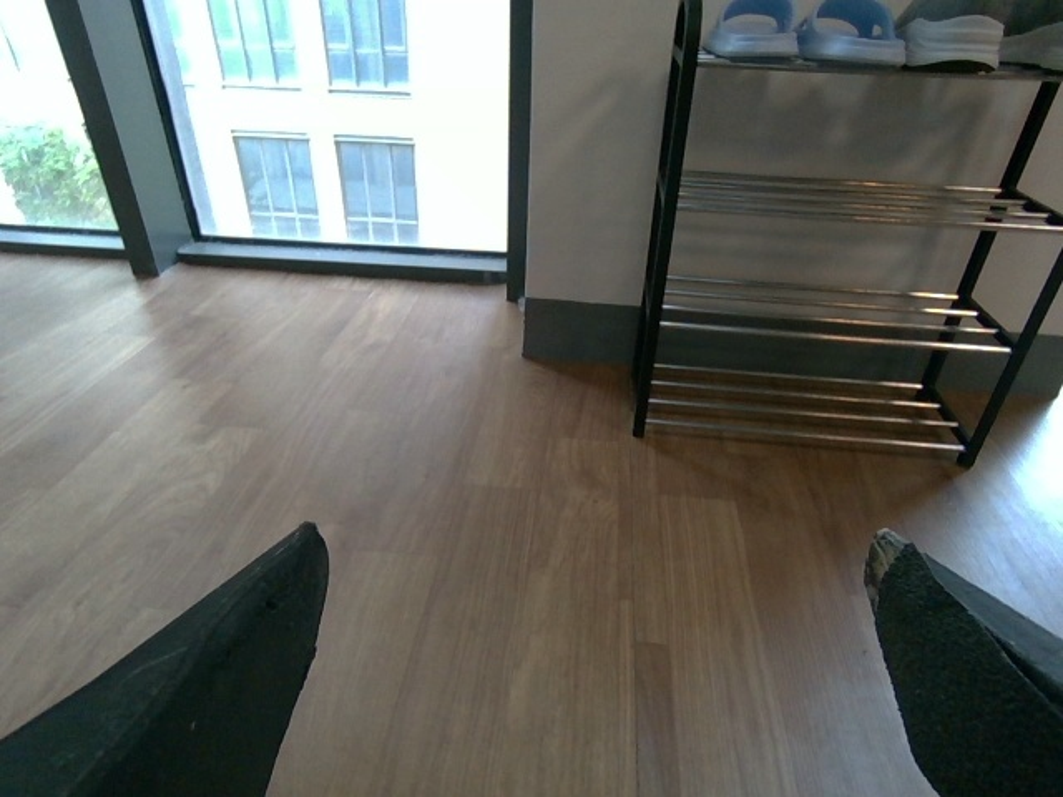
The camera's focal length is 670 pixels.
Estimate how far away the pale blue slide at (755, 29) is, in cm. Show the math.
True span ≈ 9.4 cm
Endpoints: (711, 29), (793, 29)
Span in pixels = 793 − 711 = 82 px
Distance from the camera = focal length × true span / span in pixels = 670 × 9.4 / 82 = 76.8 cm
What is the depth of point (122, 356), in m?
1.231
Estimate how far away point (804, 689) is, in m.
0.666
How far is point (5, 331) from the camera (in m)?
1.309
